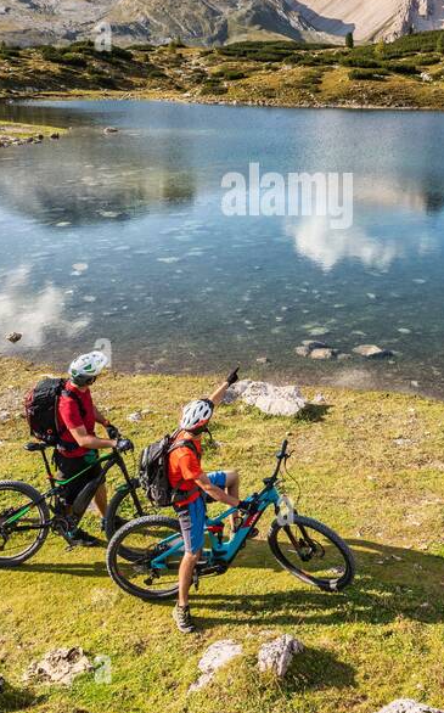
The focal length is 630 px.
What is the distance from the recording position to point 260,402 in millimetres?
19636

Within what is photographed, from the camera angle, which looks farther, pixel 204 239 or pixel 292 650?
pixel 204 239

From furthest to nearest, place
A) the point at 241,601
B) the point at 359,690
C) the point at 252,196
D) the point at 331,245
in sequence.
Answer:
the point at 252,196 > the point at 331,245 > the point at 241,601 > the point at 359,690

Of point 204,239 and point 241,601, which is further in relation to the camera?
point 204,239

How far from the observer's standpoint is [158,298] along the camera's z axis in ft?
99.9

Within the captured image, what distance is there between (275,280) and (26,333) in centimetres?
1233

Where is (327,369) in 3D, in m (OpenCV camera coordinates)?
(3.95, 0.27, 23.11)

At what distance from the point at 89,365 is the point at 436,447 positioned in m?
9.85

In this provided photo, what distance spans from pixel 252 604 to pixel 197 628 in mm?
1028

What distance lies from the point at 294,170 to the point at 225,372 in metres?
47.7

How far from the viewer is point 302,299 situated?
2962 centimetres

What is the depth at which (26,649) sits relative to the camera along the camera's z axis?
35.0 ft

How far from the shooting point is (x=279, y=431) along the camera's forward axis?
18.0 metres

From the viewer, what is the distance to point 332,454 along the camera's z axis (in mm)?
16774

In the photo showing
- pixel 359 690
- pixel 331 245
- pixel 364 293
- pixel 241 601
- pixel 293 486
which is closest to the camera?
pixel 359 690

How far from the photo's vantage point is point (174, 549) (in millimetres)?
11617

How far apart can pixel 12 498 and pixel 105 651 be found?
4538mm

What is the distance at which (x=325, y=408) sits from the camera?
19.6m

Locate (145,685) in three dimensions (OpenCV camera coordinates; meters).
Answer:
(-0.95, 4.32, 9.63)

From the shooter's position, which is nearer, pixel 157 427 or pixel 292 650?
pixel 292 650

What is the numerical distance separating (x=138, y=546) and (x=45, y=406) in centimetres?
315

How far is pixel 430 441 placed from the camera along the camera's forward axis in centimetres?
1742

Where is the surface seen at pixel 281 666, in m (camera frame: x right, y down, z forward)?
(0.88, 4.04, 9.31)
